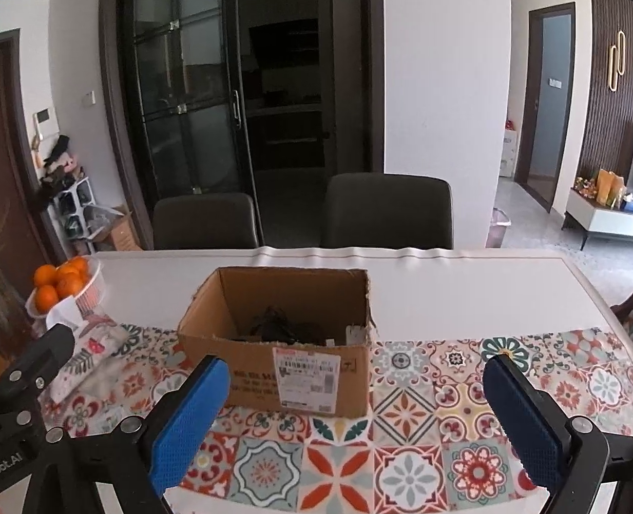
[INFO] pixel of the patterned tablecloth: x=402, y=452
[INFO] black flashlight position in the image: Black flashlight not found
